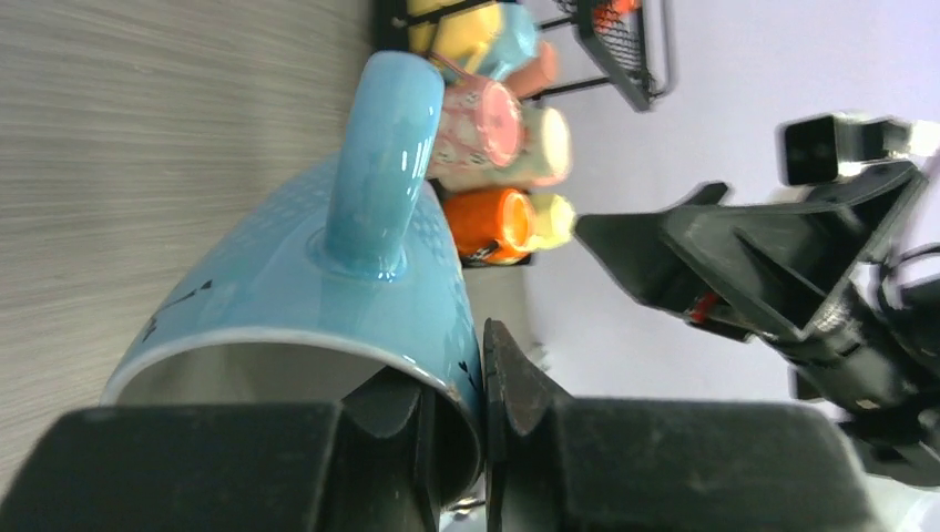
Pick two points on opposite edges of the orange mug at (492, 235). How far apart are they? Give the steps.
Actual span ≈ 9.0 cm
Edges: (485, 189), (497, 262)
Span in pixels = √((497 - 485)² + (262 - 189)²) = 74 px
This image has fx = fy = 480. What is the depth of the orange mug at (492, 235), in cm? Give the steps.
Distance = focal length · actual span / span in pixels = 480 · 9.0 / 74 = 58.4 cm
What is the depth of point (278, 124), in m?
0.415
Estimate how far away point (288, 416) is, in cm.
3.4
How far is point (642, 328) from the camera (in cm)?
80.4
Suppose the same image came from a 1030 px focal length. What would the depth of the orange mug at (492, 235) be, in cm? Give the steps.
Distance = focal length · actual span / span in pixels = 1030 · 9.0 / 74 = 125.3 cm
